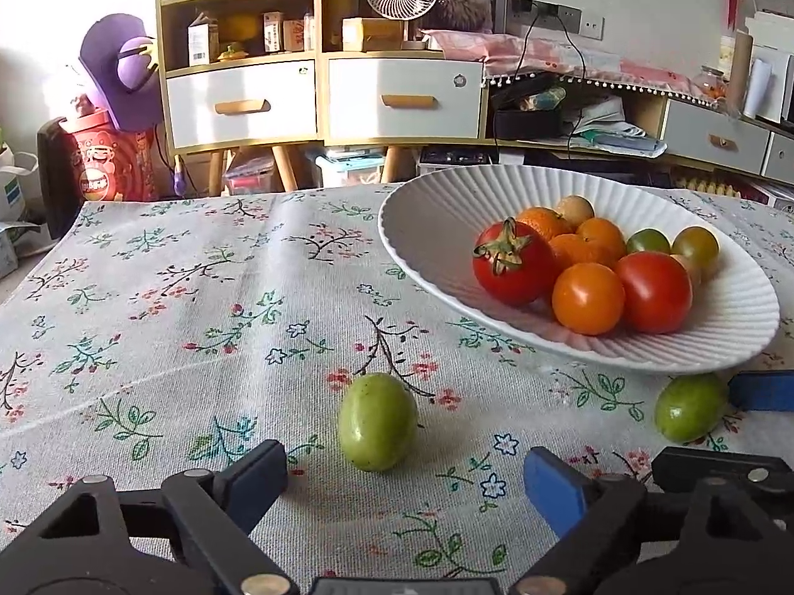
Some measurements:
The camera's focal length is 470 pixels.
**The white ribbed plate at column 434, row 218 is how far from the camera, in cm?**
About 24cm.

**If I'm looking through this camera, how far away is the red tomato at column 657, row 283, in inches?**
7in from the camera.

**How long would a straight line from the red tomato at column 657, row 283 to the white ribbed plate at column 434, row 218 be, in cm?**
Just about 12cm.

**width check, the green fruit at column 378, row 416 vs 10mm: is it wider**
yes

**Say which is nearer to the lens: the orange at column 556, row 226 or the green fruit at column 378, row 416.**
That's the green fruit.

